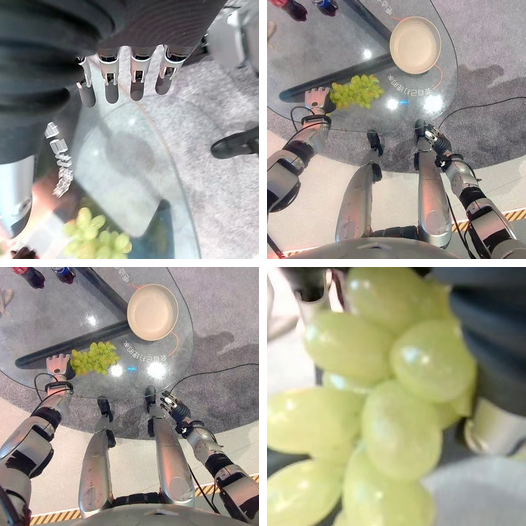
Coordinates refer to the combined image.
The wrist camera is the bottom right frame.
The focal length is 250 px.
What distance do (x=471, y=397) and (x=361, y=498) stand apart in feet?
0.157

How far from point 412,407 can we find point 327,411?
29 millimetres

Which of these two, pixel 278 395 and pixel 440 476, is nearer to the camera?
pixel 278 395

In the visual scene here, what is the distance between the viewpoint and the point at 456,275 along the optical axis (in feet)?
0.179

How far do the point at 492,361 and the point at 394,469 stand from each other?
4.0 cm

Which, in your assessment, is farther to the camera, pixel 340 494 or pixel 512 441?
pixel 340 494

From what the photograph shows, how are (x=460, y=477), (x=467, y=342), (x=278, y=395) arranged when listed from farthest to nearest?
(x=460, y=477)
(x=278, y=395)
(x=467, y=342)

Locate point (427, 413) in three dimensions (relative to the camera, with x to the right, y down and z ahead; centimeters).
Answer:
(0.9, 0.5, 7.3)

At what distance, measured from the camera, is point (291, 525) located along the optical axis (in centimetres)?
9.0

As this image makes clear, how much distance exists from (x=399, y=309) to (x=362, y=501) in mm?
61

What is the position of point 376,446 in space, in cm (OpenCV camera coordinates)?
(-0.6, 1.5, 7.1)

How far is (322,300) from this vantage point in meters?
0.117

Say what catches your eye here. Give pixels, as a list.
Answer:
- grapes [372,426]

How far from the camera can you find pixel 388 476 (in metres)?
0.075

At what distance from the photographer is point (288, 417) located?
3.03 inches

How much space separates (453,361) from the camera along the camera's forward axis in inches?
2.68

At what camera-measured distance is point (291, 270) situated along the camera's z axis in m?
0.089

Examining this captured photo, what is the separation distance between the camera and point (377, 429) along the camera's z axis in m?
0.071
